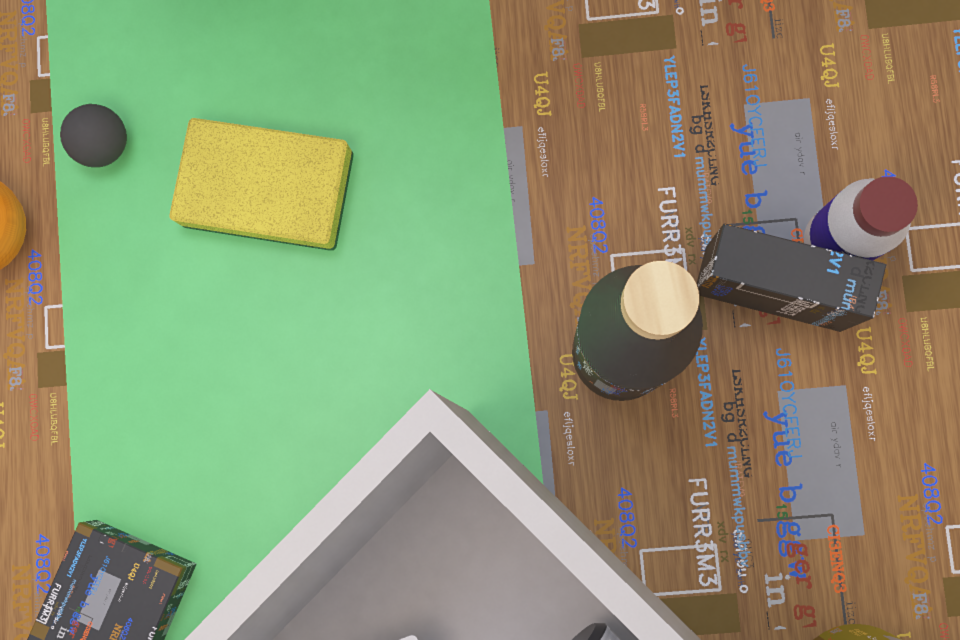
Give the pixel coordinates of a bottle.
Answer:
(865,218)

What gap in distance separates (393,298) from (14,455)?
10.20 inches

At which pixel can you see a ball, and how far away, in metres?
(93, 135), 0.652 metres

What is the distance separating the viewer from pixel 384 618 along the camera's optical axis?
2.097ft

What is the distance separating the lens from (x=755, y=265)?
58.7 cm

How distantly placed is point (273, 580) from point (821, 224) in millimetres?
372

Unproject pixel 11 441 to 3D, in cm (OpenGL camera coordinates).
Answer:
(-29.6, -7.7, -67.1)

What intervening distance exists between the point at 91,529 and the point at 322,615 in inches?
5.78

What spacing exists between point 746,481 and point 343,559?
0.801ft

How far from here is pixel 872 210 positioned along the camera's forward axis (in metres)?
0.560

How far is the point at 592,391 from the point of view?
652mm

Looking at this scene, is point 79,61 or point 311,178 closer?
point 311,178

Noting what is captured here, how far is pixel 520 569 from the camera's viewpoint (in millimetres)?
638

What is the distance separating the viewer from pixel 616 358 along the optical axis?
49.5cm

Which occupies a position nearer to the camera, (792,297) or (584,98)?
(792,297)

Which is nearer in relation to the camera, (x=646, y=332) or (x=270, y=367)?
(x=646, y=332)

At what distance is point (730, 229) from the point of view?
59.0 cm

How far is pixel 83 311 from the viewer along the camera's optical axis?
26.68 inches

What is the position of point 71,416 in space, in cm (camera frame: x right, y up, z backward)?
(-25.8, -6.1, -67.0)
